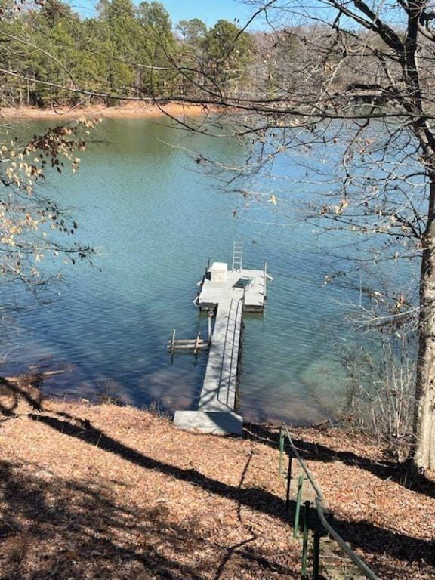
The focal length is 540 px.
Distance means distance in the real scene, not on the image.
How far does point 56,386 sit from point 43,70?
874cm

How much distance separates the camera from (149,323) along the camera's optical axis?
1933 cm

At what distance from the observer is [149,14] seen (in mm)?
6207

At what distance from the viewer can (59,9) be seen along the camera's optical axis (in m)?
6.00

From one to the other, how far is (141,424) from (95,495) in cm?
434

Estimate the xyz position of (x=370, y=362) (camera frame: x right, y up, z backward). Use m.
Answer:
(3.50, -1.65, -12.34)

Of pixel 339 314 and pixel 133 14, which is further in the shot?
pixel 339 314

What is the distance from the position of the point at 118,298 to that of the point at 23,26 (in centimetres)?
1454

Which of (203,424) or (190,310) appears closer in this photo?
(203,424)

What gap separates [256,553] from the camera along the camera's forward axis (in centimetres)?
525

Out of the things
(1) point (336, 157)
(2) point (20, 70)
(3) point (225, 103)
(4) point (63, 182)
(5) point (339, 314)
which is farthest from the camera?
(4) point (63, 182)

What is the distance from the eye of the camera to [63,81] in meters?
5.82

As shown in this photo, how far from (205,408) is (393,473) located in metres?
6.25

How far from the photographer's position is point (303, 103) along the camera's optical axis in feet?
12.4

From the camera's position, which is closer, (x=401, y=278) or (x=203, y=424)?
(x=203, y=424)

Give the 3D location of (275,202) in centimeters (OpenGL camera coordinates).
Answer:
(53, 81, -499)

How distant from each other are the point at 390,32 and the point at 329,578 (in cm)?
542

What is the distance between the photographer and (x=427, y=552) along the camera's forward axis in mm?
5465

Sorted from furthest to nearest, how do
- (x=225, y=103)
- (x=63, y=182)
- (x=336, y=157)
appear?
(x=63, y=182) → (x=336, y=157) → (x=225, y=103)

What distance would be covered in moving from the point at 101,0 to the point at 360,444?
8.05 m

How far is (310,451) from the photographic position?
9086 millimetres

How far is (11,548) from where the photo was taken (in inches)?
191

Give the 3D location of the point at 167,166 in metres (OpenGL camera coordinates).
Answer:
(-3.60, 8.85, -38.66)
